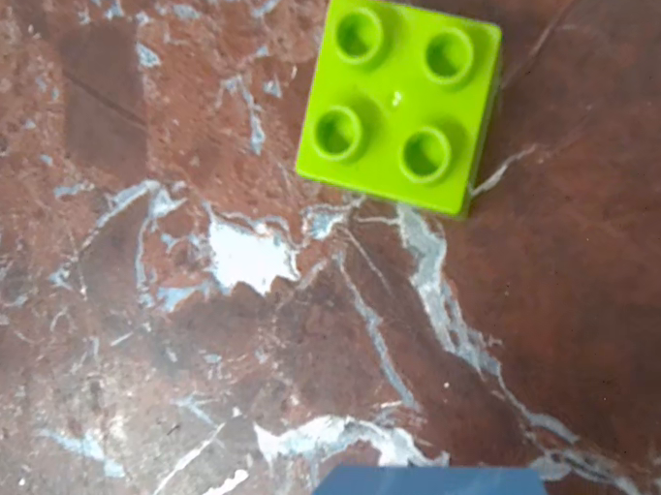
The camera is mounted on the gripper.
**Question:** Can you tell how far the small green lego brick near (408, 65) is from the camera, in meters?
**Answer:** 0.118 m

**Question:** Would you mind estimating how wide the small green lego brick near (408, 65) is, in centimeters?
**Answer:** 3.3 cm

